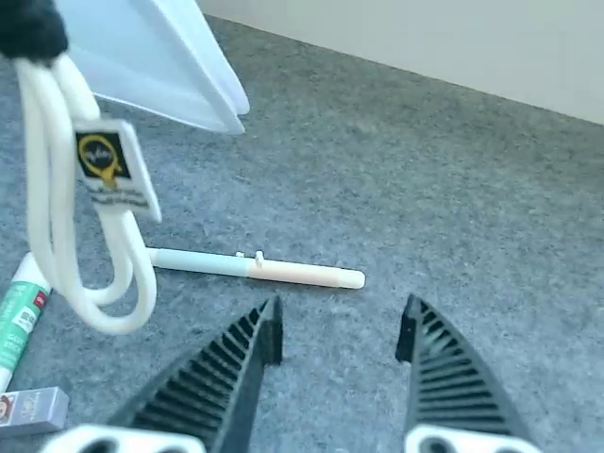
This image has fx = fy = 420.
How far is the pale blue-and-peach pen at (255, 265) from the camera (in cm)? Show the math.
Actual size ≈ 1.6 cm
Endpoints: (254, 278), (257, 251)
Apparent size = √((257 − 254)² + (278 − 251)²) = 27 px
Distance = focal length × actual size / apparent size = 420 × 1.6 / 27 = 24.9 cm
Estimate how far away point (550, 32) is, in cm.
38.0
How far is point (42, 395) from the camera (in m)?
0.198
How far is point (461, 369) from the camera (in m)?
0.095
